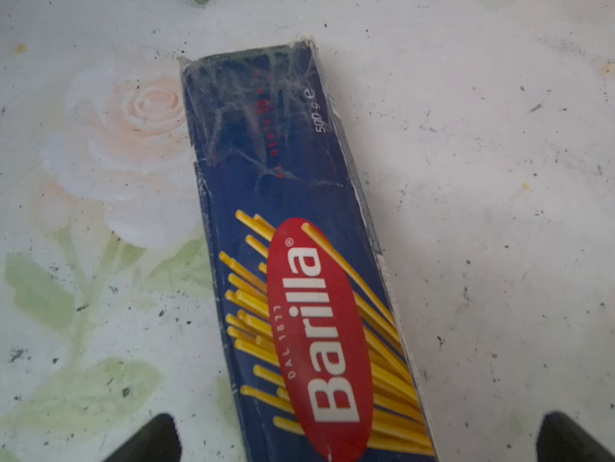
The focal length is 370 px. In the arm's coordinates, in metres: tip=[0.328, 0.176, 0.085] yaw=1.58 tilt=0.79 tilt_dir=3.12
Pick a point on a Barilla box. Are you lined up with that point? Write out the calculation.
Barilla box: at (276, 148)
Where the gripper would land, going straight down: (350, 412)
Offset right in the picture ≈ -0.032 m
Offset up in the picture ≈ 0.096 m
Picture right, in the arm's axes = (cos(yaw), sin(yaw)) = (cos(1.58), sin(1.58)) = (-0.009, 1.000)
Picture up, in the arm's axes = (-sin(yaw), cos(yaw)) = (-1.000, -0.009)
Move = offset right · picture right + offset up · picture up = -0.032 · (-0.009, 1.000) + 0.096 · (-1.000, -0.009) = (-0.096, -0.033) m
Goal = tip + move = (0.328, 0.176) + (-0.096, -0.033) = (0.232, 0.143) m
Distance to move = √((-0.096)² + (-0.033)²) = 0.102 m
Lined up (within 0.02 m)? 0.102 ≥ 0.02, so no
